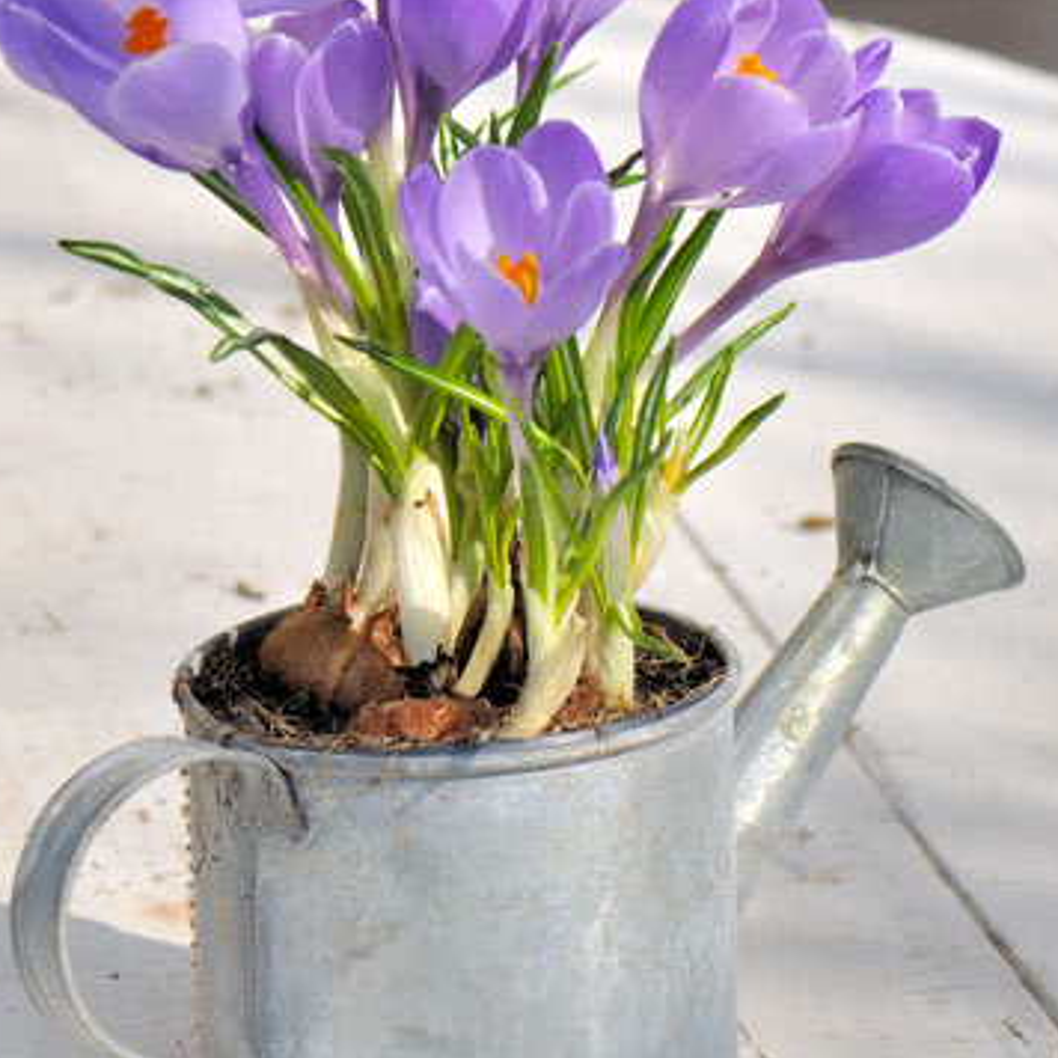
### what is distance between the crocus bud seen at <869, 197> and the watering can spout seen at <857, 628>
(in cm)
11.2 cm.

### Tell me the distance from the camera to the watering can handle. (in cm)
71.6 cm.

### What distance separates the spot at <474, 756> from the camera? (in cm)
72.8 cm.

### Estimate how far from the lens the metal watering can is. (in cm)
73.8 cm.

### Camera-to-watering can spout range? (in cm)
81.6 cm.

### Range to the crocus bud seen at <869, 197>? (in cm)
72.6 cm.

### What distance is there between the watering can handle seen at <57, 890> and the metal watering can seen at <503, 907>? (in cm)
6.7 cm.

